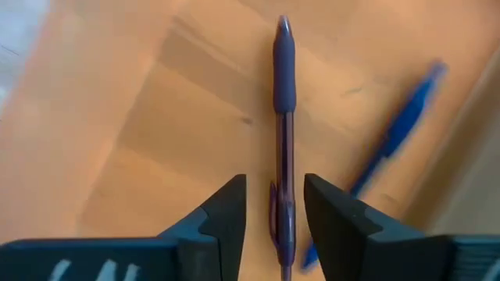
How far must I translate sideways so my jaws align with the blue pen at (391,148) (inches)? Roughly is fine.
right 3
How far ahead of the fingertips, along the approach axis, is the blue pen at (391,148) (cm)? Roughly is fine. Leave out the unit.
4
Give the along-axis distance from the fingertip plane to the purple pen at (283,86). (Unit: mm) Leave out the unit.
28
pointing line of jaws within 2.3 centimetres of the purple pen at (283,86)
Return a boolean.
False
